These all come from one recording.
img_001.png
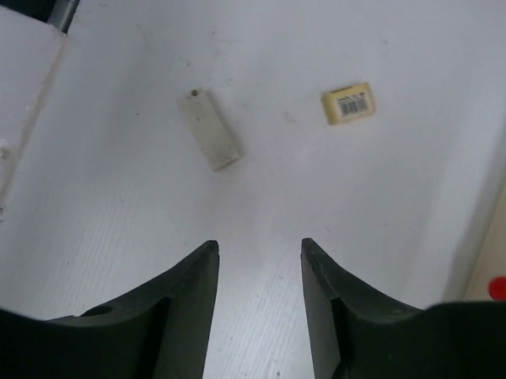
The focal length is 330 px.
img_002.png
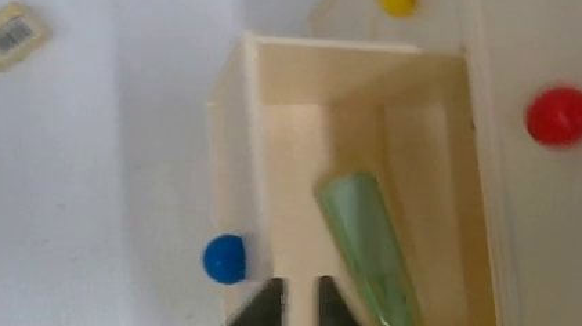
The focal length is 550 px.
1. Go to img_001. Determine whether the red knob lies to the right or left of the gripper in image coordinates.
right
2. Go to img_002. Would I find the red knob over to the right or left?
right
